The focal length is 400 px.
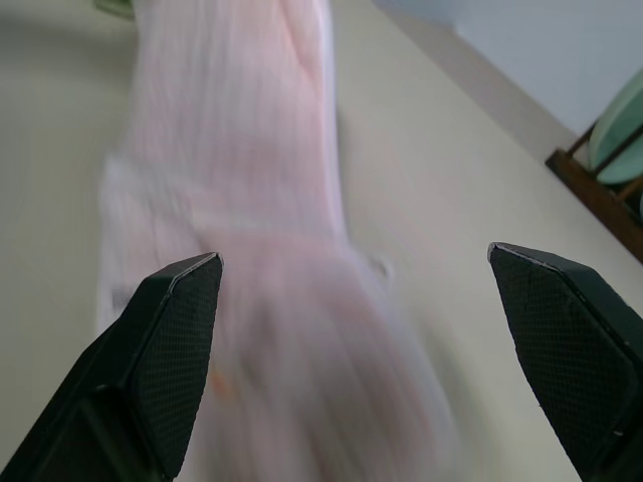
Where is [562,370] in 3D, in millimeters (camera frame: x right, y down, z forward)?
(45, 24, 72)

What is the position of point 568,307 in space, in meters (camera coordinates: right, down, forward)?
(0.045, 0.012, 0.070)

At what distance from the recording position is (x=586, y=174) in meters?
0.415

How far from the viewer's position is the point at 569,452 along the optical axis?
0.231 feet

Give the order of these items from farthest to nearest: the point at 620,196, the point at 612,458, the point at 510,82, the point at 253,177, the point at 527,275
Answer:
the point at 510,82
the point at 620,196
the point at 253,177
the point at 527,275
the point at 612,458

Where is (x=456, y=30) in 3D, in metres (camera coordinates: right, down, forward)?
(0.251, -0.377, 0.705)

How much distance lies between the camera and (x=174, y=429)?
69 millimetres

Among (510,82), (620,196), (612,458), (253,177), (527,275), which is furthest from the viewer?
(510,82)

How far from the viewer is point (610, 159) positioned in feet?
1.358

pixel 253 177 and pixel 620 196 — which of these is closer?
pixel 253 177

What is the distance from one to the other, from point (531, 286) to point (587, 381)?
22 mm

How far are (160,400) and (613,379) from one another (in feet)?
0.234

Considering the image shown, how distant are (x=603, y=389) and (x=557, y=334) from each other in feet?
0.042

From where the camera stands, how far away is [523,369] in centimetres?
8.7

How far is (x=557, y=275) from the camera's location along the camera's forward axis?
0.243ft

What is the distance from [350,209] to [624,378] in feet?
0.607

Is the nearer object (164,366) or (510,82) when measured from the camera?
(164,366)

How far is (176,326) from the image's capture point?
7.2cm

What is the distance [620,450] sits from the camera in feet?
0.197

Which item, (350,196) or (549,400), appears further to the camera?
(350,196)

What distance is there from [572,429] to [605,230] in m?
0.384

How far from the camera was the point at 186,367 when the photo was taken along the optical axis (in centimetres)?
7.5
